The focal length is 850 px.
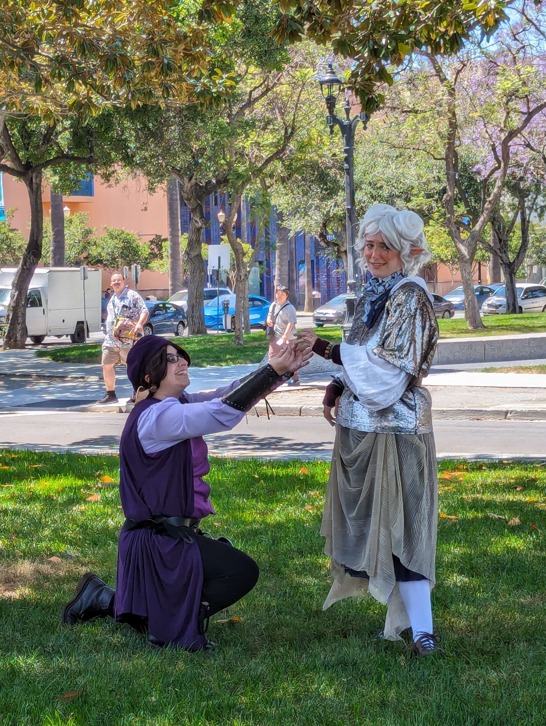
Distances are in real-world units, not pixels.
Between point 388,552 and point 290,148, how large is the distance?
22.4m

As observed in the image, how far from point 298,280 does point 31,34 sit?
200 feet

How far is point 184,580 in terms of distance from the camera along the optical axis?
147 inches

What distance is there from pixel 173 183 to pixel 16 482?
1248 inches

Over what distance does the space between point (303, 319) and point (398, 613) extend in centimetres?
4367

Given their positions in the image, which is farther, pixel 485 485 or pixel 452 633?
pixel 485 485

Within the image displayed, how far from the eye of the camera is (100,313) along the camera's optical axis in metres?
30.7

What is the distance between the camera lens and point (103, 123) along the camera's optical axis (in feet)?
71.4

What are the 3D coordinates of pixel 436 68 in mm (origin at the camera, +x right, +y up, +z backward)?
(3943, 7075, -20453)

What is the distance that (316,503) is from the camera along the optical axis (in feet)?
21.5

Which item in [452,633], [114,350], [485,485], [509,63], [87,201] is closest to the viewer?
[452,633]

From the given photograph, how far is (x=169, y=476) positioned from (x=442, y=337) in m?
19.2

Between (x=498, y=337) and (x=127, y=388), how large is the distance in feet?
30.7

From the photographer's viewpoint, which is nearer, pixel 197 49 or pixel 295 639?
pixel 295 639

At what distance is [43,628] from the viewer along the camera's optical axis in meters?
4.11

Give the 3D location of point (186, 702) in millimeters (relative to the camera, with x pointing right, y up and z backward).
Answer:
(-322, -1261, -3158)

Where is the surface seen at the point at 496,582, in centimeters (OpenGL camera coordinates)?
(121, -119, -460)

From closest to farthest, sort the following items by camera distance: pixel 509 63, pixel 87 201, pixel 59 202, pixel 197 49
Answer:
1. pixel 197 49
2. pixel 509 63
3. pixel 59 202
4. pixel 87 201

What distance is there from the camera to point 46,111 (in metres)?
10.6

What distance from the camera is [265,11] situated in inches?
808

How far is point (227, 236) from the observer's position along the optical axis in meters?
23.7

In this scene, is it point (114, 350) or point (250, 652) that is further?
point (114, 350)

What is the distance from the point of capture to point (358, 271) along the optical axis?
2280cm
